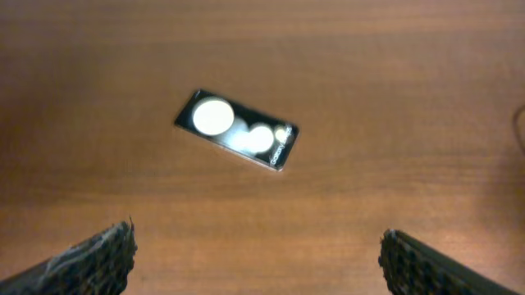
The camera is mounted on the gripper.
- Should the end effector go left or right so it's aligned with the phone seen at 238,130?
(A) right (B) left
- B
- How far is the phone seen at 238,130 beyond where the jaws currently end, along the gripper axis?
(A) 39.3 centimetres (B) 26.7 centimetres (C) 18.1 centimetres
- B
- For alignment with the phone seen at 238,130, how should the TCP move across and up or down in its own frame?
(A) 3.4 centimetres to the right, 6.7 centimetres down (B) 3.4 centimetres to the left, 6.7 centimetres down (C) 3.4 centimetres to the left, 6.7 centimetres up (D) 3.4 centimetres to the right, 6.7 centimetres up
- B
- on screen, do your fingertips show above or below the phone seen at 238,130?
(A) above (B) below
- B
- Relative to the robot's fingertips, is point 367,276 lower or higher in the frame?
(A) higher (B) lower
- B
